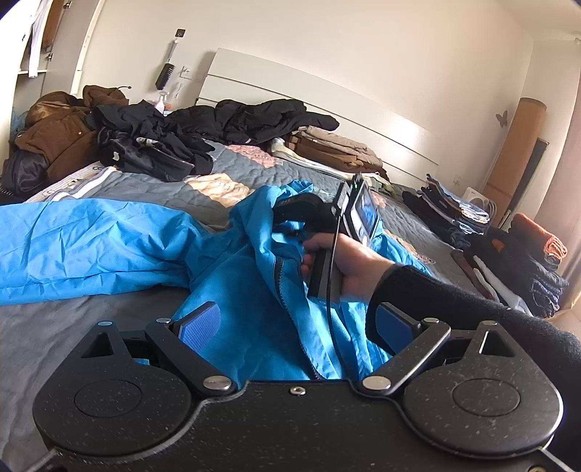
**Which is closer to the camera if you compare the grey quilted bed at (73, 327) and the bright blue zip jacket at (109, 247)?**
The grey quilted bed

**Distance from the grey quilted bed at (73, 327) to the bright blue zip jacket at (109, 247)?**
10.9 centimeters

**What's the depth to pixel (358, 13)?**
130.9 centimeters

